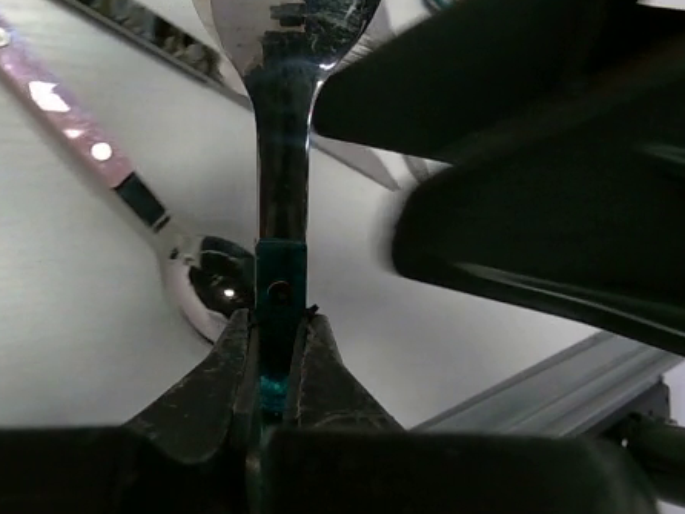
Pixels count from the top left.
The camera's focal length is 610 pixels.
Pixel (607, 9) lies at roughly 14.9 cm from the camera.
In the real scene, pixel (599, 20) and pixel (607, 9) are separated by 0.3 cm, point to point.
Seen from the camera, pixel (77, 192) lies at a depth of 20.5 cm.
